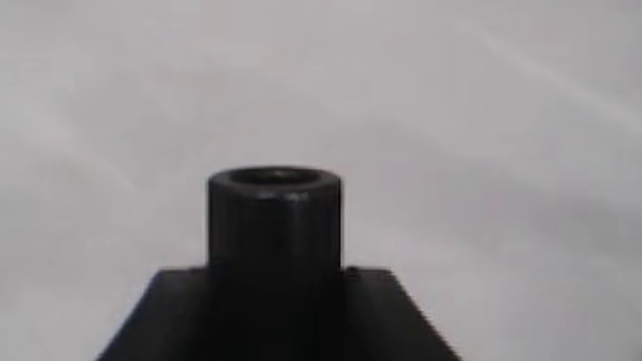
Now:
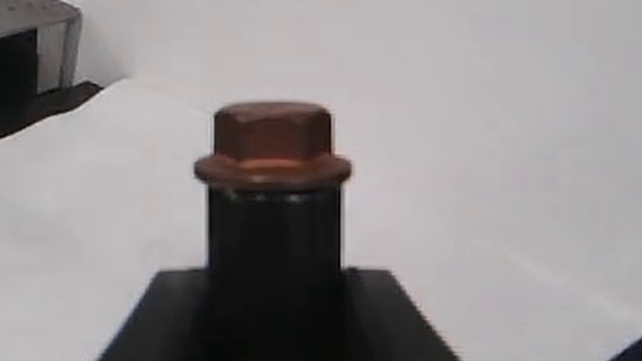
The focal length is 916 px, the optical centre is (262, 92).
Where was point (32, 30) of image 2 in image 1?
out of view
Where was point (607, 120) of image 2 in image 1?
out of view
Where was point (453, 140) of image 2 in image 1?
out of view
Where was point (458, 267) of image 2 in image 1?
[438, 48]
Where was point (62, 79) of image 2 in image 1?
out of view
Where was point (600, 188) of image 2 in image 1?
out of view
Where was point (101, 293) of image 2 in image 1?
[84, 45]
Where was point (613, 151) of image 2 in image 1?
out of view
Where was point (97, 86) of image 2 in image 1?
out of view
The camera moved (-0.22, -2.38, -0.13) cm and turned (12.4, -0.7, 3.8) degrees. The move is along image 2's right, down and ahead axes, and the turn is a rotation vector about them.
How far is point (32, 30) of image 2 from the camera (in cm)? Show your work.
Same point in image 1: out of view, so can't triangulate
Estimated depth ≈ 84.2 cm
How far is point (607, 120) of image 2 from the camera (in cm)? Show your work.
Same point in image 1: out of view, so can't triangulate
Estimated depth ≈ 67.3 cm
